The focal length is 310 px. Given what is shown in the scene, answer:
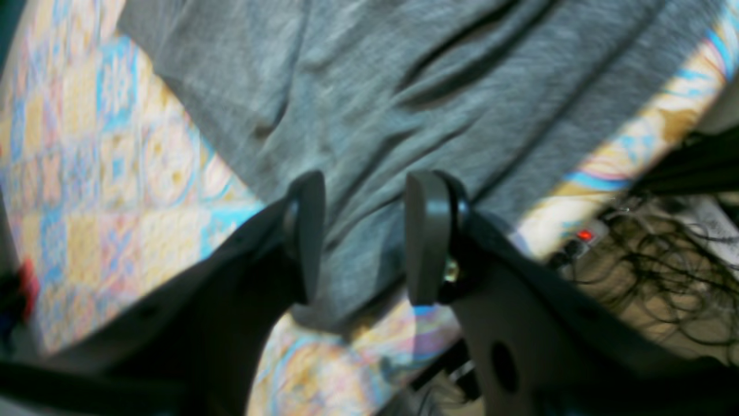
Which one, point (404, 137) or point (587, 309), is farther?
point (404, 137)

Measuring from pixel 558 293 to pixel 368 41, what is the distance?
0.581 feet

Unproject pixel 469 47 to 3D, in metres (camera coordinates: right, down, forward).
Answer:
(0.047, -0.082, 0.156)

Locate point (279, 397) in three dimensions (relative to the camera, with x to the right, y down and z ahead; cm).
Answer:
(-7.3, 14.2, 23.7)

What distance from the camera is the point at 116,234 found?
0.315 m

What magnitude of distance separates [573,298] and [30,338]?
1.944 ft

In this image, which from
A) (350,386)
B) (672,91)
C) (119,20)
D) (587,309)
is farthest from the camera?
(119,20)

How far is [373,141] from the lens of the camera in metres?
0.185

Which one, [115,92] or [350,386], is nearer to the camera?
[350,386]

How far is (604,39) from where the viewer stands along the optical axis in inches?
5.36

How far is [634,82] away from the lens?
0.132 metres

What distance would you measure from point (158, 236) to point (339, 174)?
205 millimetres

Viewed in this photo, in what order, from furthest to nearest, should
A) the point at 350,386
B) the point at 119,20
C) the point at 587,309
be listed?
1. the point at 119,20
2. the point at 350,386
3. the point at 587,309

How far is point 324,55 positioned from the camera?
0.200m

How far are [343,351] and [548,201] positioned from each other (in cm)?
15.6

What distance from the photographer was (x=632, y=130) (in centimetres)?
13.3

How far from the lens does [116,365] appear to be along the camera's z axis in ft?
0.151

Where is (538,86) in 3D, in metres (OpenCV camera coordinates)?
(0.077, -0.059, 0.149)

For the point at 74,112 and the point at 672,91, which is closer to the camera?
the point at 672,91

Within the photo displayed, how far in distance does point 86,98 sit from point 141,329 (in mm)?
430

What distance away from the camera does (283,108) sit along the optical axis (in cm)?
21.5

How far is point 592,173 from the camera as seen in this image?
0.141m

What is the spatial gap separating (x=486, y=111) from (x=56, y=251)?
1.613 feet
